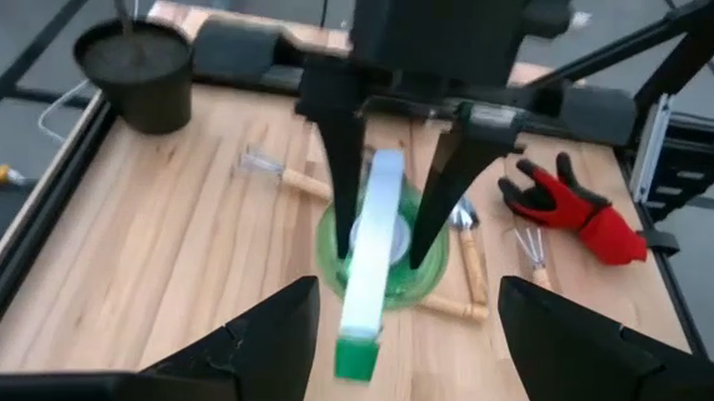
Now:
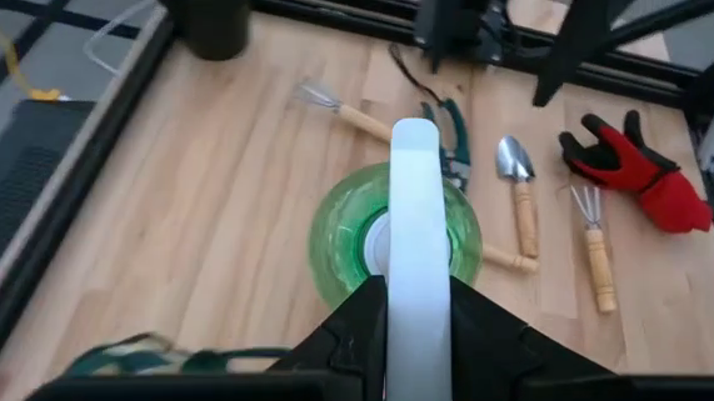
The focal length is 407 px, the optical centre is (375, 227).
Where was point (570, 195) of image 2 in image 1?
[515, 237]
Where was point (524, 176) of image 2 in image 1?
[468, 224]
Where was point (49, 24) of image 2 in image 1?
[0, 99]
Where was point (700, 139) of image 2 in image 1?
[630, 172]
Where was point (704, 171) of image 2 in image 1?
[636, 203]
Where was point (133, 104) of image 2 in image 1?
[72, 185]
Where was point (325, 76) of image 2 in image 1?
[268, 142]
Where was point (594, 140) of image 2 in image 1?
[531, 183]
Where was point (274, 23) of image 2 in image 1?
[216, 94]
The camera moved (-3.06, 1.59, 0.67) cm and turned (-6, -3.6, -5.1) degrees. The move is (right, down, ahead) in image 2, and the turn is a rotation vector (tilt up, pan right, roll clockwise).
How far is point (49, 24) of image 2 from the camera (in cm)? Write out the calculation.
Same point in image 1: (0, 99)
Lens distortion: small
Without the rotation = (0, 99) rotated by (6, 3.6, 5.1) degrees = (45, 27)
Disparity in x = 45 - 49 = -4 px, too small to triangulate
Depth by eye ≈ 156.2 cm
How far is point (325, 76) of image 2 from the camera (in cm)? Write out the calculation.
Same point in image 1: (268, 142)
Lens distortion: small
Without the rotation = (268, 142) rotated by (6, 3.6, 5.1) degrees = (302, 90)
Disparity in x = 302 - 325 = -23 px
Pixels from centre = 302 - 375 = -73 px
Depth = (focal length · move right - pixels from centre · move ahead) / disparity = (407 · (-3.06) - (-73) · 0.67) / (-23) = (-1245.42 - (-48.91)) / (-23) = -1196.51 / (-23) = 52.0 cm
